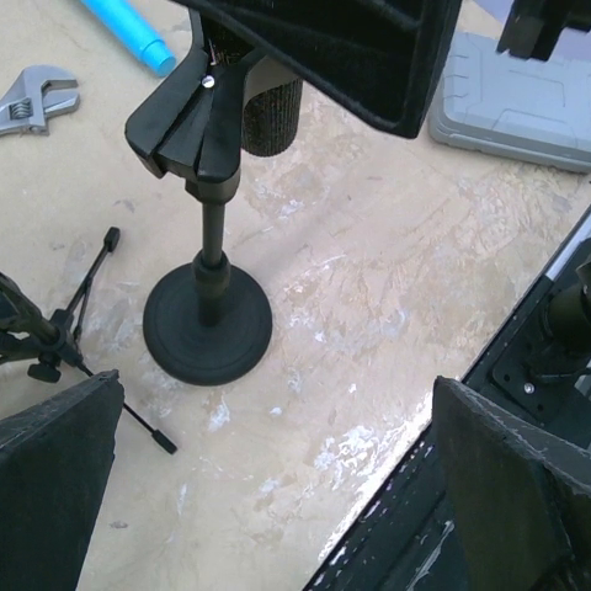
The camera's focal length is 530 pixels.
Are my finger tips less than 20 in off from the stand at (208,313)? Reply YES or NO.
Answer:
YES
